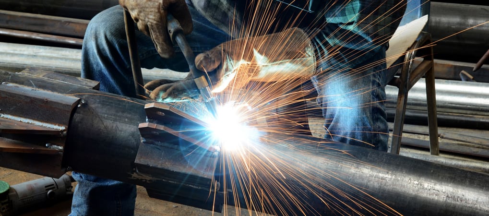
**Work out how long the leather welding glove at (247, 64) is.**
around 13.0 inches

